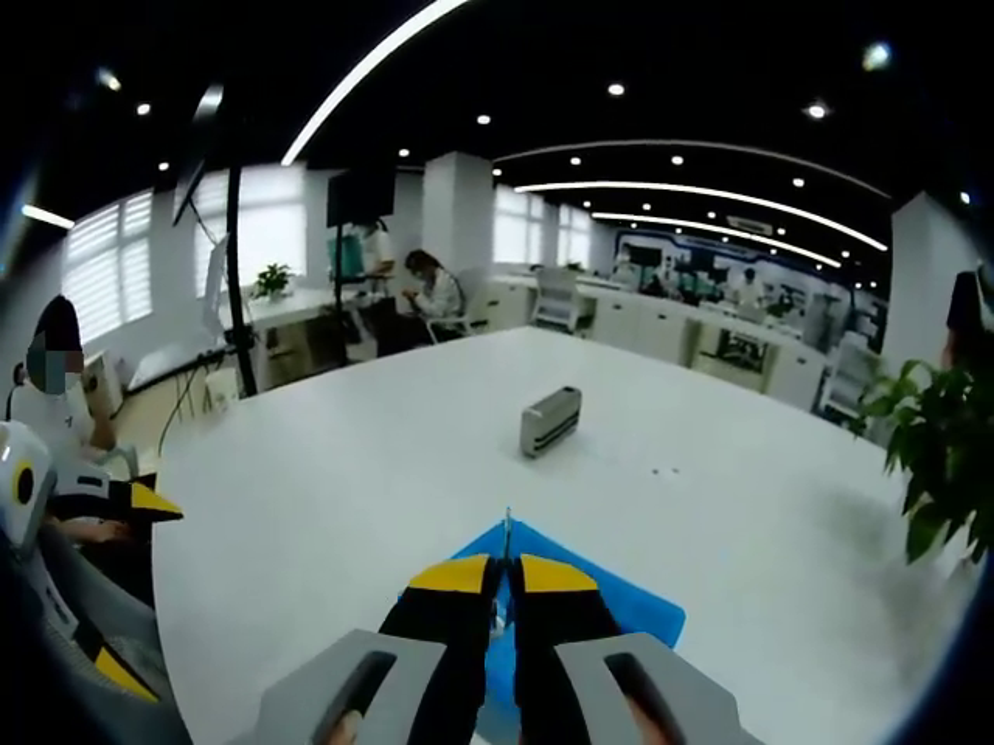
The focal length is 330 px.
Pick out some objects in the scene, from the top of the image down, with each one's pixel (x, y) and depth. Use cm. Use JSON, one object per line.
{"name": "black monitor", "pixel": [361, 196], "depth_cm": 146.3}
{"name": "black monitor", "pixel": [637, 255], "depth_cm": 480.3}
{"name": "black monitor", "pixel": [701, 259], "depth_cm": 446.2}
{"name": "green potted plant", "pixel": [272, 281], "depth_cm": 235.2}
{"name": "white office chair", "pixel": [471, 281], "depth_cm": 250.9}
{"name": "white office chair", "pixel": [558, 303], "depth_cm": 294.1}
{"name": "white cabinet", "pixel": [508, 306], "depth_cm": 340.7}
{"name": "white cabinet", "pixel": [615, 322], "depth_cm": 257.5}
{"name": "white cabinet", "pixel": [660, 332], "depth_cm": 233.3}

